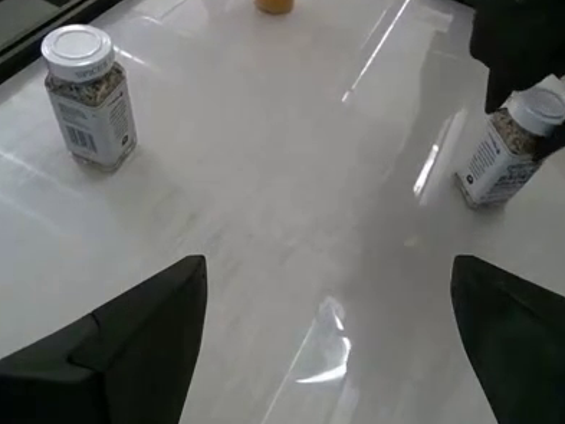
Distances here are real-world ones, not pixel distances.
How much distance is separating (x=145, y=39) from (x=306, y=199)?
9.98 inches

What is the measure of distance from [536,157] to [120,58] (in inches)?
15.35

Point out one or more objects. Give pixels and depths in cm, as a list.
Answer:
- tilted white-capped jar [505, 151]: 34.7 cm

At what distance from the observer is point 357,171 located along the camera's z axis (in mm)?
416

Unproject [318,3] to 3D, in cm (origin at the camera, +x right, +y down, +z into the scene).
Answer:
(4.4, -25.5, 56.0)

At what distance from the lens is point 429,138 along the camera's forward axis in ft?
1.479

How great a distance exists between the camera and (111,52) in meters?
0.315

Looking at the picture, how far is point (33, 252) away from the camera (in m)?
0.338

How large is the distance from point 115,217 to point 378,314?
0.212 meters

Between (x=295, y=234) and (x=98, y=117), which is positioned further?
(x=295, y=234)

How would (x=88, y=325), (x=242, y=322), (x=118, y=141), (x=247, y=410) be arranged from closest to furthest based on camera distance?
(x=88, y=325), (x=247, y=410), (x=242, y=322), (x=118, y=141)

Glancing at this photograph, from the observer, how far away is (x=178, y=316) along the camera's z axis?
86mm

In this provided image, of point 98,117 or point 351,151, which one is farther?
point 351,151

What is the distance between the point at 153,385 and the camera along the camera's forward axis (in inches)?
2.99

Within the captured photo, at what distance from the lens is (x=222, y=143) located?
41.7cm

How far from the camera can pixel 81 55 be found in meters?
0.303

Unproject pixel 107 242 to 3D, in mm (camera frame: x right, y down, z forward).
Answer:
(-130, 22, 349)

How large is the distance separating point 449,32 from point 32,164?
481 millimetres
